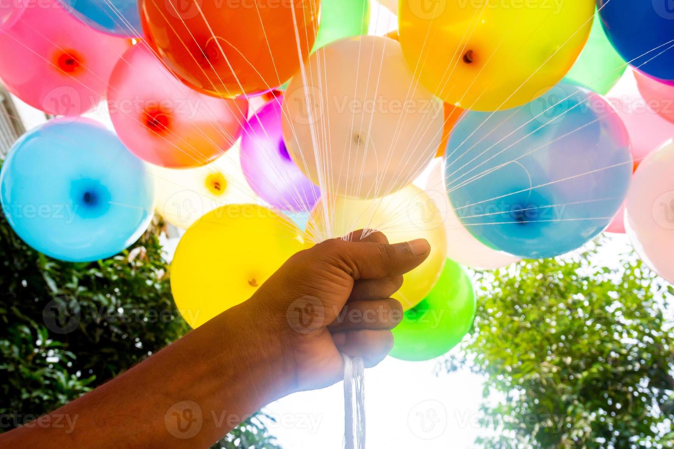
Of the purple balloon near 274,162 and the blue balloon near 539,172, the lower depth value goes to the blue balloon.
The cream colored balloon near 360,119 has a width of 24.3 cm.
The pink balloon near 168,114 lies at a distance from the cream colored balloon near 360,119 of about 34.5 cm.
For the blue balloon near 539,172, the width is 23.7 cm.
